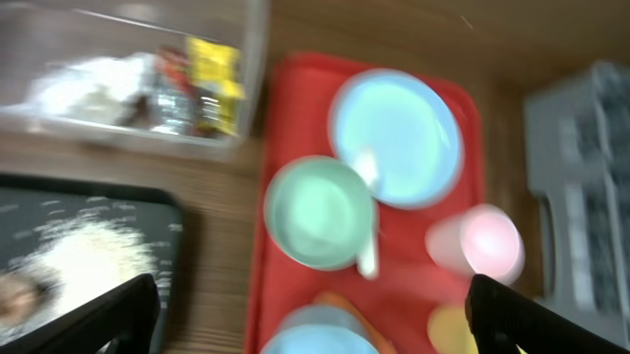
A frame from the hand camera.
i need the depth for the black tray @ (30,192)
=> 0.321 m
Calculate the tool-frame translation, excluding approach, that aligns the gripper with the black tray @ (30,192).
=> left by 0.290 m, then down by 0.082 m
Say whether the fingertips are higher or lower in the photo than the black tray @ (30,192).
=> lower
